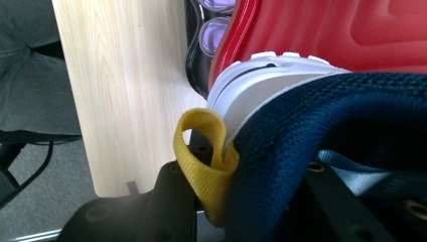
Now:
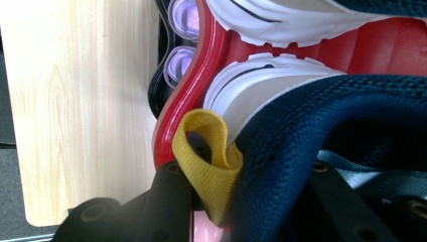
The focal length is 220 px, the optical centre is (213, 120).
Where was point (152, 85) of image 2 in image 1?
[188, 60]
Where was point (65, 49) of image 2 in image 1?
[110, 43]
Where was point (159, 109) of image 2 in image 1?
[196, 80]
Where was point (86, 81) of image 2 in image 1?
[129, 68]
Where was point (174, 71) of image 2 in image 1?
[207, 43]
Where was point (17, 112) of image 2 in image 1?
[78, 102]
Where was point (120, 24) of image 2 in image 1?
[151, 13]
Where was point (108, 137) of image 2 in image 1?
[152, 117]
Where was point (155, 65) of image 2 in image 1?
[185, 45]
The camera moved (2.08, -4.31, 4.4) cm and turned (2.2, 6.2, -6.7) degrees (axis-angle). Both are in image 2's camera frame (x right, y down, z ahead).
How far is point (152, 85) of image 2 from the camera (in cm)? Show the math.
Match in image 1: (188, 60)
Lens distortion: small
With the camera's turn undone = (188, 60) rotated by (-2.2, -6.2, 6.7) degrees = (171, 64)
Disparity in y = 64 − 85 = -21 px
Pixels from centre = 64 − 120 = -56 px
Depth = (focal length × move down − pixels from centre × move ahead) / disparity = (220 × (-4.31) − (-56) × 4.4) / (-21) = (-948.2 − (-246.4)) / (-21) = -701.8 / (-21) = 33.4 cm
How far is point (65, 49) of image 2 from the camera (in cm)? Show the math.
Match in image 1: (110, 43)
Lens distortion: small
With the camera's turn undone = (110, 43) rotated by (-2.2, -6.2, 6.7) degrees = (91, 35)
Disparity in x = 91 − 65 = 26 px
Pixels from centre = 91 − 213 = -122 px
Depth = (focal length × move right − pixels from centre × move ahead) / disparity = (220 × 2.08 − (-122) × 4.4) / 26 = (457.6 − (-536.8)) / 26 = 994.4 / 26 = 38.2 cm
